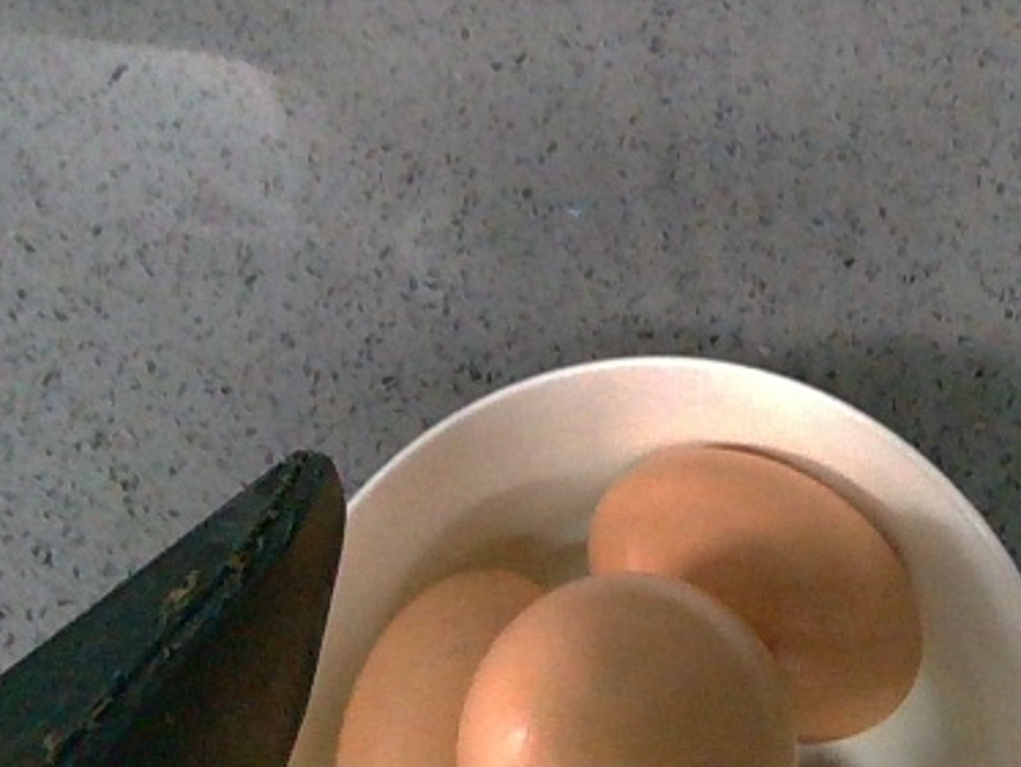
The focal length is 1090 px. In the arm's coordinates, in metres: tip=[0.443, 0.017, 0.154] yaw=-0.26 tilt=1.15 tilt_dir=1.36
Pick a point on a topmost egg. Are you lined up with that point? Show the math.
Topmost egg: at (621, 732)
Spot straight below the gripper: (769, 622)
Gap right in the picture ≈ -0.017 m
Gap up in the picture ≈ -0.015 m
Picture right, in the arm's axes = (cos(yaw), sin(yaw)) = (cos(-0.26), sin(-0.26)) = (0.966, -0.257)
Picture up, in the arm's axes = (-sin(yaw), cos(yaw)) = (0.257, 0.966)
Move = gap right × picture right + gap up × picture up = -0.017 × (0.966, -0.257) + (-0.015) × (0.257, 0.966) = (-0.020, -0.010) m
New position = tip + move = (0.443, 0.017) + (-0.020, -0.010) = (0.423, 0.007) m
Distance to move = √((-0.020)² + (-0.010)²) = 0.022 m
Lined up (within 0.02 m)? 0.022 ≥ 0.02, so no
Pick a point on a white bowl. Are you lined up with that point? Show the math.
White bowl: at (997, 610)
Spot straight below the gripper: (769, 622)
Gap right in the picture ≈ 0.033 m
Gap up in the picture ≈ 0.009 m
Picture right, in the arm's axes = (cos(yaw), sin(yaw)) = (cos(-0.26), sin(-0.26)) = (0.966, -0.257)
Picture up, in the arm's axes = (-sin(yaw), cos(yaw)) = (0.257, 0.966)
Move = gap right × picture right + gap up × picture up = 0.033 × (0.966, -0.257) + 0.009 × (0.257, 0.966) = (0.034, 0.000) m
New position = tip + move = (0.443, 0.017) + (0.034, 0.000) = (0.477, 0.017) m
Distance to move = √(0.034² + 0.000²) = 0.034 m
Lined up (within 0.02 m)? 0.034 ≥ 0.02, so no
